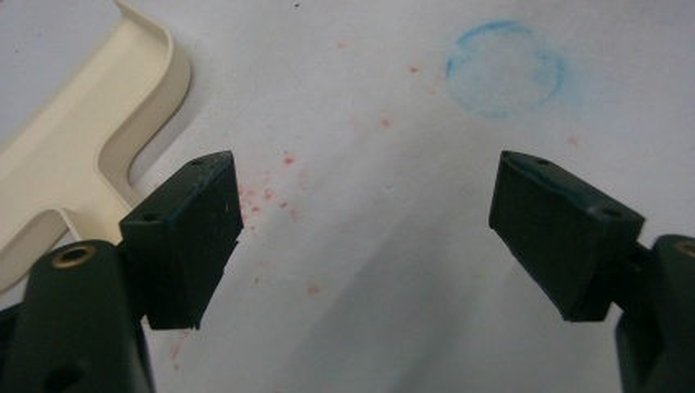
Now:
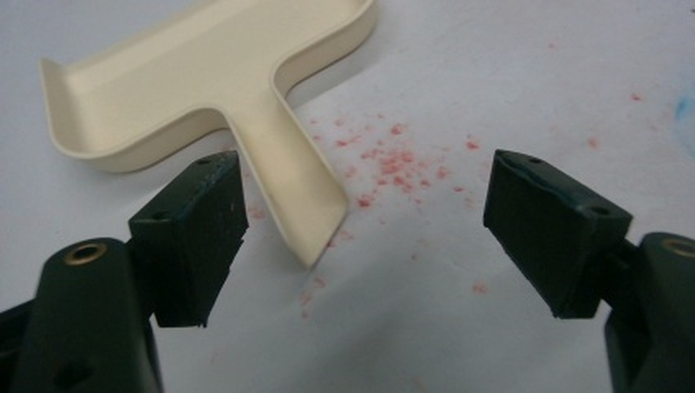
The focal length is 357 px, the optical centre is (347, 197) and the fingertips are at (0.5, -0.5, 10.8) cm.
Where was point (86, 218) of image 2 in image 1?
out of view
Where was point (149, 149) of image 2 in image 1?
[11, 264]
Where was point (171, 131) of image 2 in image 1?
[24, 242]
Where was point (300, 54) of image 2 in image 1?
[120, 132]
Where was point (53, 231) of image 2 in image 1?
out of view
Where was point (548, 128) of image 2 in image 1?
[349, 122]
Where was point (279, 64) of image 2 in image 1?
[101, 149]
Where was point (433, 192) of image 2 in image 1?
[264, 215]
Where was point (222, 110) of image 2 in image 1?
[58, 209]
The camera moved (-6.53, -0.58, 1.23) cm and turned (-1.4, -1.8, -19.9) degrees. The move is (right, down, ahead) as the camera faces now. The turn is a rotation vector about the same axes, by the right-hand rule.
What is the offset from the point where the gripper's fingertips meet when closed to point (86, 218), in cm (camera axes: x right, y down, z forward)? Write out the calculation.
Same point in image 1: out of view, so can't triangulate
Estimated depth ≈ 16.5 cm
Right of the camera = (x − centre x) × depth ÷ focal length = (86 − 347) × 16.5 ÷ 357 = -12.1 cm
Down from the camera = (y − centre y) × depth ÷ focal length = (218 − 197) × 16.5 ÷ 357 = 1.0 cm
Offset = (right, down, depth) − fingertips = (-12.1, 1.0, 16.5) − (0.5, -0.5, 10.8) = (-12.6, 1.5, 5.7) cm
Between the fingers? no
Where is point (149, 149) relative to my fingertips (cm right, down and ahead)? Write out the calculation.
Same point in image 1: (11, 264)
Lens distortion: small
Without the rotation = (11, 264) rotated by (1.4, 1.8, 19.9) degrees = (30, 141)
Parallax in x = 30 − 149 = -119 px
Pixels from centre = 30 − 347 = -317 px
Depth = (focal length × move right − pixels from centre × move ahead) ÷ parallax = (357 × (-6.53) − (-317) × 1.23) ÷ (-119) = (-2331.21 − (-389.91)) ÷ (-119) = -1941.3 ÷ (-119) = 16.3 cm
Right of the camera = (x − centre x) × depth ÷ focal length = (149 − 347) × 16.3 ÷ 357 = -9.0 cm
Down from the camera = (y − centre y) × depth ÷ focal length = (149 − 197) × 16.3 ÷ 357 = -2.2 cm
Offset = (right, down, depth) − fingertips = (-9.0, -2.2, 16.3) − (0.5, -0.5, 10.8) = (-9.5, -1.7, 5.5) cm
Between the fingers? no
